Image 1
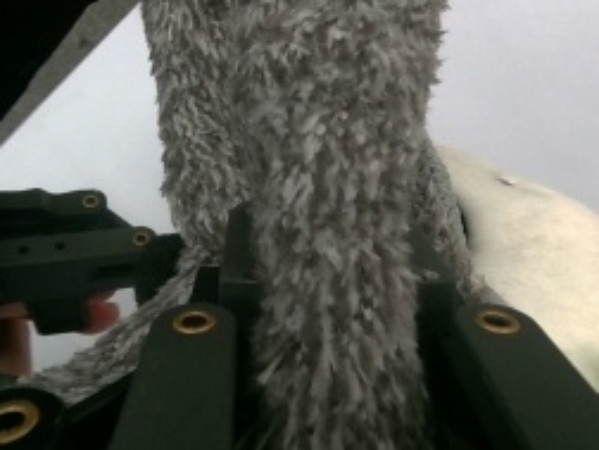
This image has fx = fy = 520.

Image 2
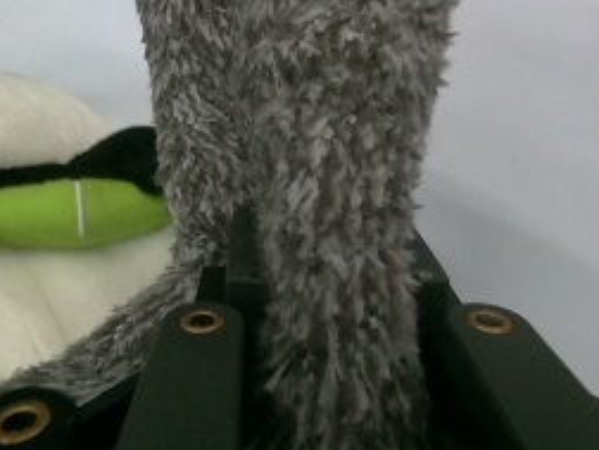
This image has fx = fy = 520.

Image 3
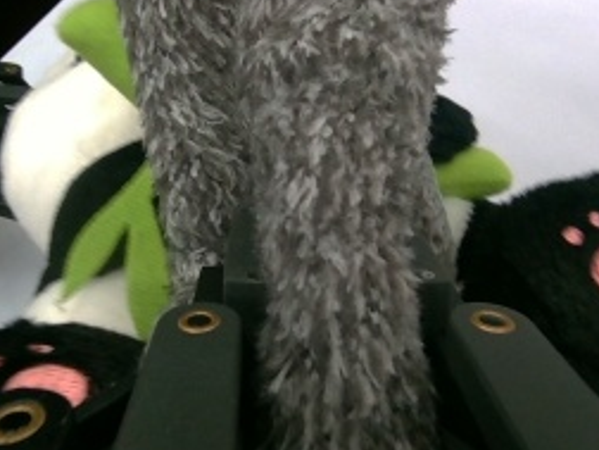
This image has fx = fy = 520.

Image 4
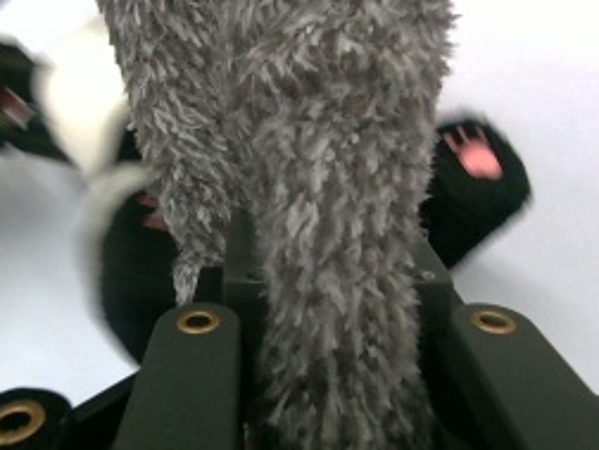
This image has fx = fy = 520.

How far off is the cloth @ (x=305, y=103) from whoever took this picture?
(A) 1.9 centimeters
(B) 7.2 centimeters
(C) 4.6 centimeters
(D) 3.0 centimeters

B

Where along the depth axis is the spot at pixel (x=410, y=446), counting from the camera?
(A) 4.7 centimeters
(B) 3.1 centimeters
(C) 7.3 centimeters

C

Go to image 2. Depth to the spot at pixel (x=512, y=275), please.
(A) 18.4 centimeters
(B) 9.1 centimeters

A

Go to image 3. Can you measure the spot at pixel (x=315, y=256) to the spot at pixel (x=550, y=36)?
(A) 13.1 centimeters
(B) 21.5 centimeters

B

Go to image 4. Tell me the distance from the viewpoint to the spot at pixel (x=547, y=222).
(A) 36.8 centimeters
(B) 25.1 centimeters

B

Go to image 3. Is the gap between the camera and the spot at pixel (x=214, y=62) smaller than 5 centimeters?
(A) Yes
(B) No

B

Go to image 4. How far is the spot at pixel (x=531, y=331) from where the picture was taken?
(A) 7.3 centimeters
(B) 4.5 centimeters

A

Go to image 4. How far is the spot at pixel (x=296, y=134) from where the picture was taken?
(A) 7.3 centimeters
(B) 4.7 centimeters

A

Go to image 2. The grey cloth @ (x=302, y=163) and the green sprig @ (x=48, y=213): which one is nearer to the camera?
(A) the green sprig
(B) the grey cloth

B

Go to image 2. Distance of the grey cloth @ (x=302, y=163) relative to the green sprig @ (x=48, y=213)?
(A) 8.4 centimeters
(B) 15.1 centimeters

A

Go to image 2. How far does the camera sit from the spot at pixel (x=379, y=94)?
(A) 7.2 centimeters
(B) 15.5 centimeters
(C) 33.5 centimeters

A

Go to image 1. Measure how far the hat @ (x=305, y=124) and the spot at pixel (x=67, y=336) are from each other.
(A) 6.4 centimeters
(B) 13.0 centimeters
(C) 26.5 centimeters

C

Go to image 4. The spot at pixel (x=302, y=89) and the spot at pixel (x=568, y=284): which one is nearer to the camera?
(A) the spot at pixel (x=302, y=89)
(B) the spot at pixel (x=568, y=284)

A

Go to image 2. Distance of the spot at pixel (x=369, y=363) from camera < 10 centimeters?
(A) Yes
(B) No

A

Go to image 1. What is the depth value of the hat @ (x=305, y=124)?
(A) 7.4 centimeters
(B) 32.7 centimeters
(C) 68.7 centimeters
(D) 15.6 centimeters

A

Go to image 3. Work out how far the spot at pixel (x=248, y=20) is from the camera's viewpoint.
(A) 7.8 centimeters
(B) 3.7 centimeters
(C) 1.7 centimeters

A

